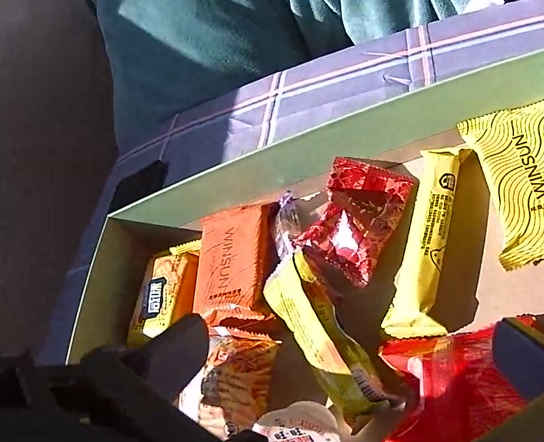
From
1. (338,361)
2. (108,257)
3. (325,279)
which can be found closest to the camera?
(338,361)

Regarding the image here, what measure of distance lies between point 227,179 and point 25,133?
0.924 m

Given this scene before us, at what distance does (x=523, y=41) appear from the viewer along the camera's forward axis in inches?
12.96

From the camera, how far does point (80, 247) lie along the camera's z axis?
538mm

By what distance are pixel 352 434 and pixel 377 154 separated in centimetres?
19.0

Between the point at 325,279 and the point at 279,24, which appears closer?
the point at 325,279

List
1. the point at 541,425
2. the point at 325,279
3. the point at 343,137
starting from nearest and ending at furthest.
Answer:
the point at 541,425
the point at 325,279
the point at 343,137

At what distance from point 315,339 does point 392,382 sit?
0.048 meters

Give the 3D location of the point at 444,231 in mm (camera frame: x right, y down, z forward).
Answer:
(98, 6, 253)

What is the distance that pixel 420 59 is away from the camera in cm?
38.3

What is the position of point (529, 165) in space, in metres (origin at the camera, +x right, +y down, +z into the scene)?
(0.149, -0.032, 0.241)

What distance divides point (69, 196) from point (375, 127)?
1030 mm

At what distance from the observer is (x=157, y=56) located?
0.563 metres

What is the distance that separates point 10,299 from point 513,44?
105.3 centimetres

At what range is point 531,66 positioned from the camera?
250 millimetres

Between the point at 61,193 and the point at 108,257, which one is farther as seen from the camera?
the point at 61,193

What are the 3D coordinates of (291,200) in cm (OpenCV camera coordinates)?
(1.4, -1.5, 34.1)

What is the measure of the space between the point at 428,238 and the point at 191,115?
374mm

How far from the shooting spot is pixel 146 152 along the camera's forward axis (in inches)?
22.20

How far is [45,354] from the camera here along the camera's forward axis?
0.453m

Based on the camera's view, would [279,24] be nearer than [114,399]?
No

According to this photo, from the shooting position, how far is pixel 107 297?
0.369 metres

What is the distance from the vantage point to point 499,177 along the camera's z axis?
0.806 feet
